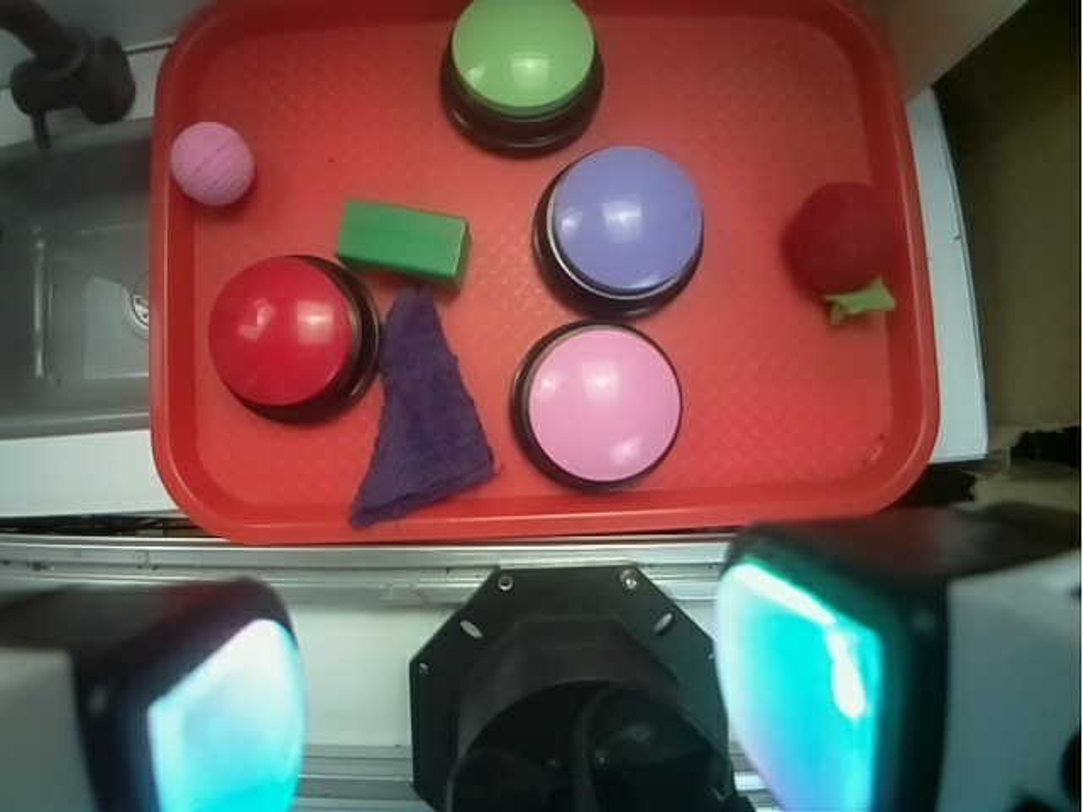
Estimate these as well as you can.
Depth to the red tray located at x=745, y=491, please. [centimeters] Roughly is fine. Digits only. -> 29
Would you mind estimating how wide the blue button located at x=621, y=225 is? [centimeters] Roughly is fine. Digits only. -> 8
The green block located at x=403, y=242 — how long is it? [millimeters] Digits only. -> 62
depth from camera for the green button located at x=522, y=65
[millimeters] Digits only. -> 263
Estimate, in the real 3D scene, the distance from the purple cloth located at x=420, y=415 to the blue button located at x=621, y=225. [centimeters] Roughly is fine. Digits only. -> 13
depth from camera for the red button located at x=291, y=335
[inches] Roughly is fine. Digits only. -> 10
